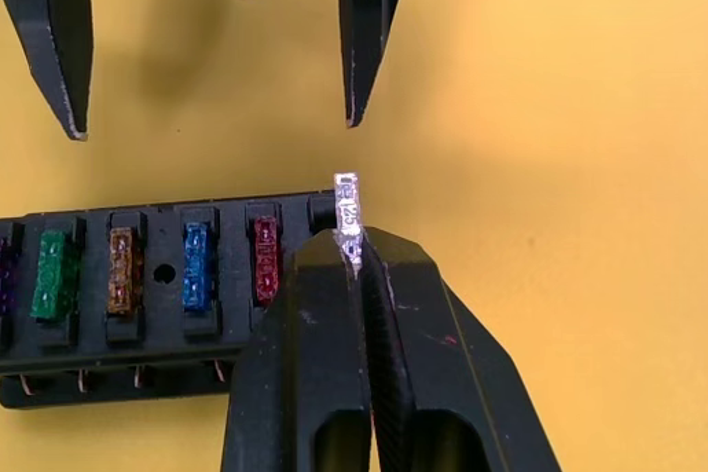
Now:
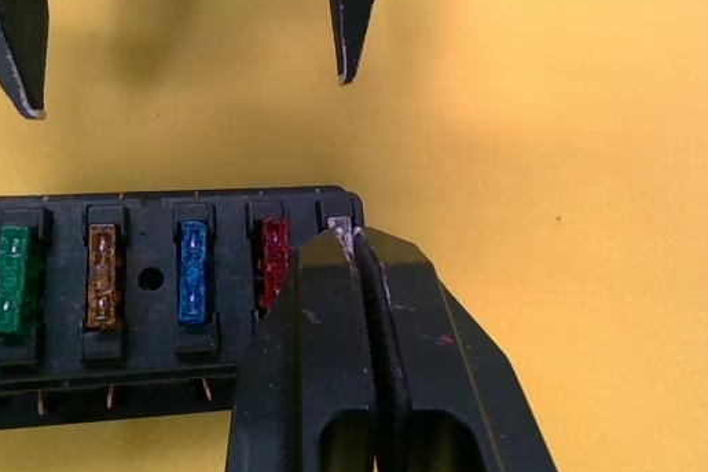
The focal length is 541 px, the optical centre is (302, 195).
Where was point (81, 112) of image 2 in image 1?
[112, 125]
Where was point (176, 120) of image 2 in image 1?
[195, 137]
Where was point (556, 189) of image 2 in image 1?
[527, 214]
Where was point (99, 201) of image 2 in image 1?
[124, 210]
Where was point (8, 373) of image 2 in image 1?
[51, 353]
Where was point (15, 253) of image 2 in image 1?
[53, 254]
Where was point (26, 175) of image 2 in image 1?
[62, 180]
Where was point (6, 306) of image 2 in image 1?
[45, 296]
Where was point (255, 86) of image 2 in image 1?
[266, 108]
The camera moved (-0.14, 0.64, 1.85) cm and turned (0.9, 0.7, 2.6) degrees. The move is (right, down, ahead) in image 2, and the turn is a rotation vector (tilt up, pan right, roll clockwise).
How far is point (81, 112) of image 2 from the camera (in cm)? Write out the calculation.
Match in image 1: (112, 125)
Lens distortion: small
Corrected for the turn = (112, 125) rotated by (-0.9, -0.7, -2.6) degrees = (102, 142)
Disparity in y = 142 - 112 = 30 px
Pixels from centre = 142 - 195 = -53 px
Depth = (focal length · move down - pixels from centre · move ahead) / disparity = (541 · 0.64 - (-53) · 1.85) / 30 = (346.24 - (-98.05)) / 30 = 444.29 / 30 = 14.8 cm
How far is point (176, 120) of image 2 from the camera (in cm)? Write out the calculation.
Match in image 1: (195, 137)
Lens distortion: small
Corrected for the turn = (195, 137) rotated by (-0.9, -0.7, -2.6) degrees = (186, 151)
Disparity in y = 151 - 120 = 31 px
Pixels from centre = 151 - 195 = -44 px
Depth = (focal length · move down - pixels from centre · move ahead) / disparity = (541 · 0.64 - (-44) · 1.85) / 31 = (346.24 - (-81.4)) / 31 = 427.64 / 31 = 13.8 cm
